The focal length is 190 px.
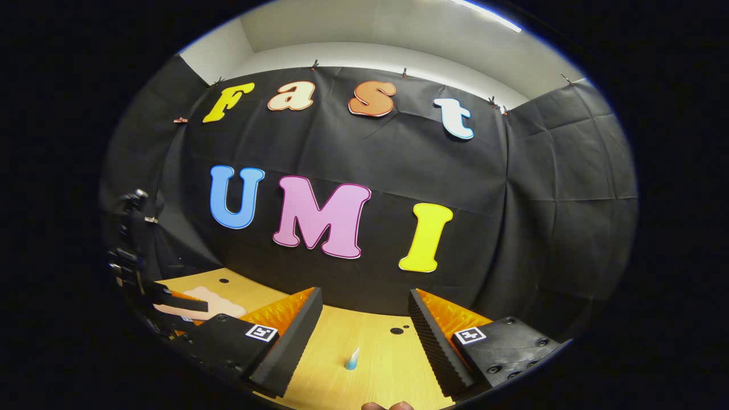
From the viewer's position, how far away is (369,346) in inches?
18.28

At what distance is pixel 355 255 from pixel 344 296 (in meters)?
0.23

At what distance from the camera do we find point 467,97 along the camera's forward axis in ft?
2.27

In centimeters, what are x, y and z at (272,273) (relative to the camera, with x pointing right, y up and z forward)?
(-42.1, -32.6, 70.9)

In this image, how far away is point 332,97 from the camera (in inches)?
26.89

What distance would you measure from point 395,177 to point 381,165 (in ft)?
0.24

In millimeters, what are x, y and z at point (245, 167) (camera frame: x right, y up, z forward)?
(-537, 214, 670)

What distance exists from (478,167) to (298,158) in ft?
2.46

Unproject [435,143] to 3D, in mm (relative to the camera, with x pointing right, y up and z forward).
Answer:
(289, 308, 661)

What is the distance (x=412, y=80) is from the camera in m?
0.69

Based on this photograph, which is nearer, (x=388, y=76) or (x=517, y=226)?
(x=517, y=226)

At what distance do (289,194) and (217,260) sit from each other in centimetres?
67.4

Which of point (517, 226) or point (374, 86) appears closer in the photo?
point (517, 226)

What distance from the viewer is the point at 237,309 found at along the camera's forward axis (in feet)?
1.59

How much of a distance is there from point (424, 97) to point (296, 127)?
60.9cm

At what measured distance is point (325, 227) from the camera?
2.203ft

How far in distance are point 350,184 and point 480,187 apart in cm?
53.8

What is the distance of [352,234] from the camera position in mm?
669

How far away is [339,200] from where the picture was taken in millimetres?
667

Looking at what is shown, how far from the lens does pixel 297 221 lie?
677 millimetres
